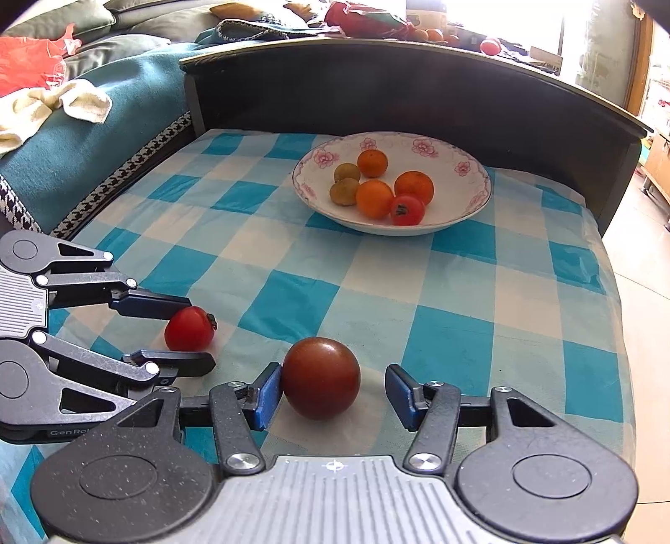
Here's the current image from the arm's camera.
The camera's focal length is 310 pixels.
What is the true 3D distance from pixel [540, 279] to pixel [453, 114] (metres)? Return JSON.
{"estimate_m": 0.207}
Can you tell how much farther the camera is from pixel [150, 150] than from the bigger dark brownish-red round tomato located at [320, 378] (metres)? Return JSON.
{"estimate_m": 0.246}
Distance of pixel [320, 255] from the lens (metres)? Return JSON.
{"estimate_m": 0.243}
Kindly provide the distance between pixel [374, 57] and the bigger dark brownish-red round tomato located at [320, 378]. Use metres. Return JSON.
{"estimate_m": 0.329}
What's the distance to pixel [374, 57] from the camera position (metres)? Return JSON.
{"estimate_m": 0.264}
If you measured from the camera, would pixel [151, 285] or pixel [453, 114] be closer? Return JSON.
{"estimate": "pixel [151, 285]"}
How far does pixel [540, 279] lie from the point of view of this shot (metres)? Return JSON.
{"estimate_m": 0.208}
